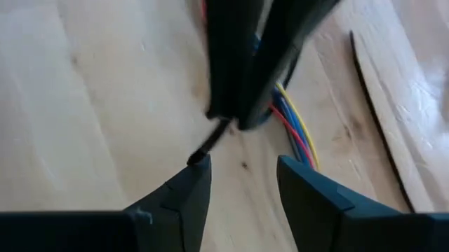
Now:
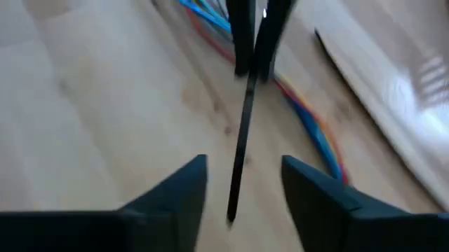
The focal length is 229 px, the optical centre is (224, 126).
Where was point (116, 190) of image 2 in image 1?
[116, 172]
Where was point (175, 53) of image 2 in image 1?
[191, 39]
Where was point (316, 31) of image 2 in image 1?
[351, 34]
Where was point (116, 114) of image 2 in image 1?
[124, 97]
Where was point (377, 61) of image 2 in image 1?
[410, 77]
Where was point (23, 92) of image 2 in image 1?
[36, 62]
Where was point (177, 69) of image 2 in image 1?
[191, 57]
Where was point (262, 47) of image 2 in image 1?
moved
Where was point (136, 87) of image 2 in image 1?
[146, 71]
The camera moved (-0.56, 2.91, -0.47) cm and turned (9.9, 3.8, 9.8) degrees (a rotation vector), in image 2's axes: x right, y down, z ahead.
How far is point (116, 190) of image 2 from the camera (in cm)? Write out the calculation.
Same point in image 1: (116, 172)
Lens distortion: small
Without the rotation = (116, 172) rotated by (-9.9, -3.8, -9.8) degrees = (104, 239)
Disparity in y = 239 - 190 = 49 px
Pixels from centre = 239 - 126 = 113 px
Depth = (focal length * move down - pixels from centre * move ahead) / disparity = (229 * 2.91 - 113 * (-0.47)) / 49 = (666.39 - (-53.11)) / 49 = 719.5 / 49 = 14.7 cm
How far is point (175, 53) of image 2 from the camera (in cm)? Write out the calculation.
Same point in image 1: (191, 39)
Lens distortion: small
Without the rotation = (191, 39) rotated by (-9.9, -3.8, -9.8) degrees = (167, 89)
Disparity in y = 89 - 53 = 36 px
Pixels from centre = 89 - 126 = -37 px
Depth = (focal length * move down - pixels from centre * move ahead) / disparity = (229 * 2.91 - (-37) * (-0.47)) / 36 = (666.39 - 17.39) / 36 = 649 / 36 = 18.0 cm
